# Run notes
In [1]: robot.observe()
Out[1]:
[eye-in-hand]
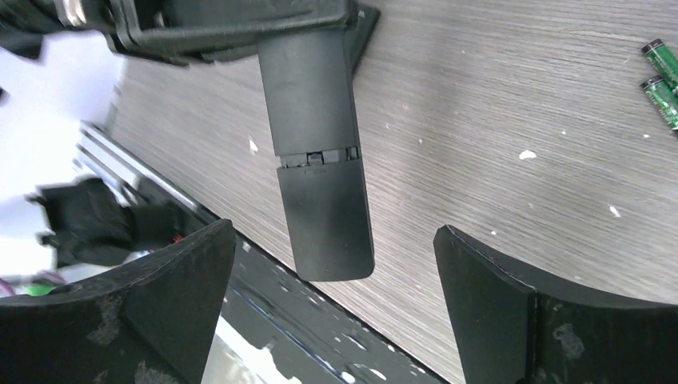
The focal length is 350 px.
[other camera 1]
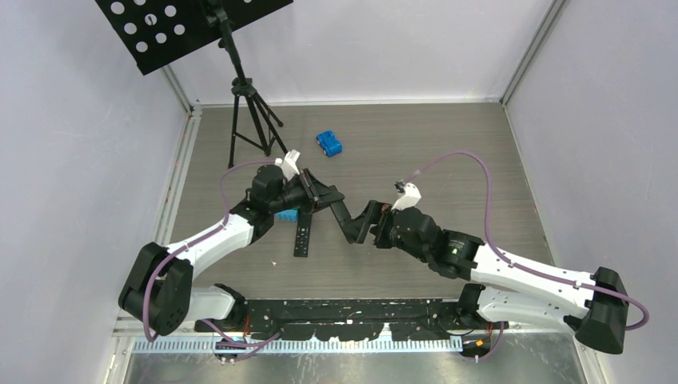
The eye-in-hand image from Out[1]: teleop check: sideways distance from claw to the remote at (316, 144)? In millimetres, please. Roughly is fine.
8 to the left
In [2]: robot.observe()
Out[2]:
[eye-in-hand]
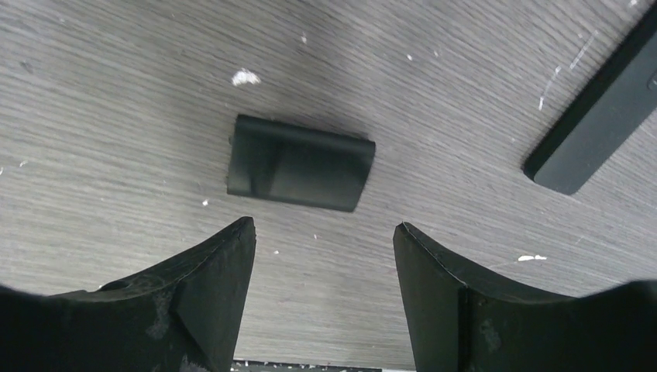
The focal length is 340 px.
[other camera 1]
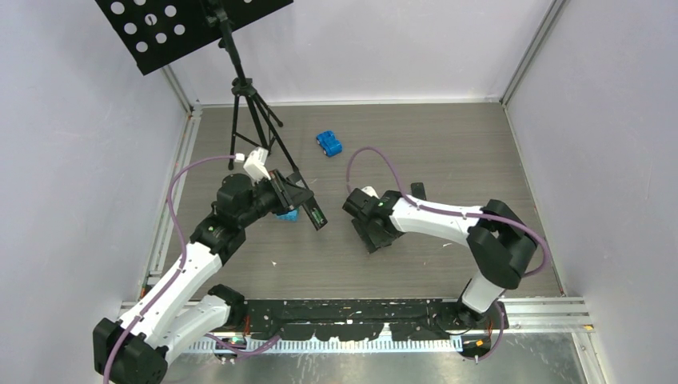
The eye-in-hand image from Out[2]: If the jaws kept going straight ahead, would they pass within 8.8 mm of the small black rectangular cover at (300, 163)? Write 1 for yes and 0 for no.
0
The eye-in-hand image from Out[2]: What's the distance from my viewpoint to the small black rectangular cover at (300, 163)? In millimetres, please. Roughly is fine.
150
